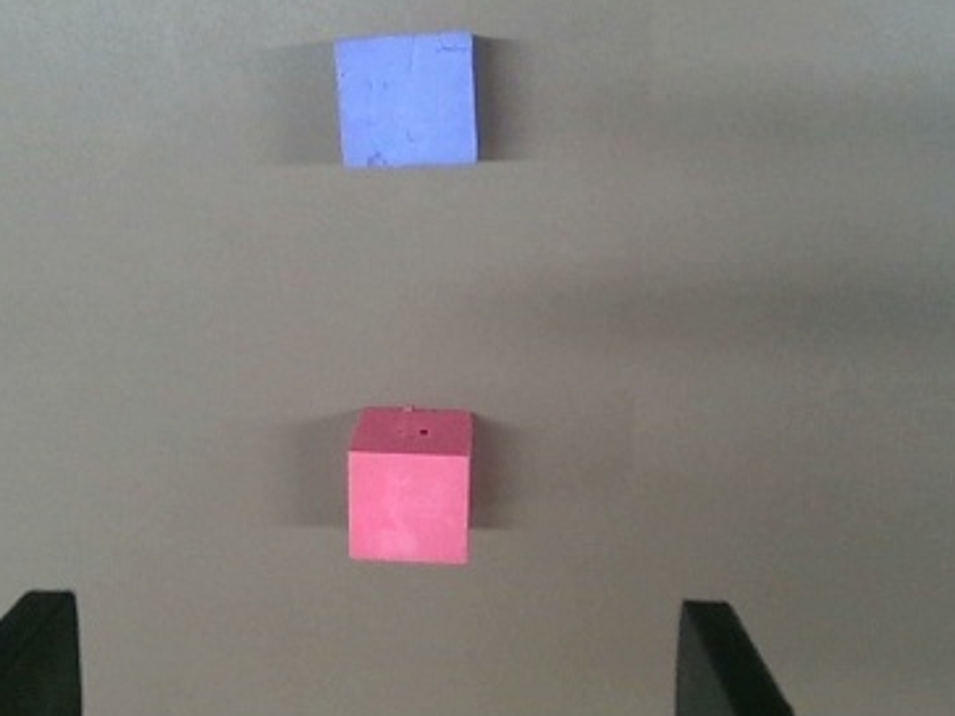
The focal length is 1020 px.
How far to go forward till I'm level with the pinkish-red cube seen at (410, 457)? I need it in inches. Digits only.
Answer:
13.3
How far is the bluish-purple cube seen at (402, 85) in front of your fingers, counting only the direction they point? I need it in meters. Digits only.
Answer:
0.306
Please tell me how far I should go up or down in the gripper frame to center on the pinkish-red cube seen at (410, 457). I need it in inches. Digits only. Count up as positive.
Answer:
-2.3
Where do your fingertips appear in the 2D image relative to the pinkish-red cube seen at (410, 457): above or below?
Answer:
Below
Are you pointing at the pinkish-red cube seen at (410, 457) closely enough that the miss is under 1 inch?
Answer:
No
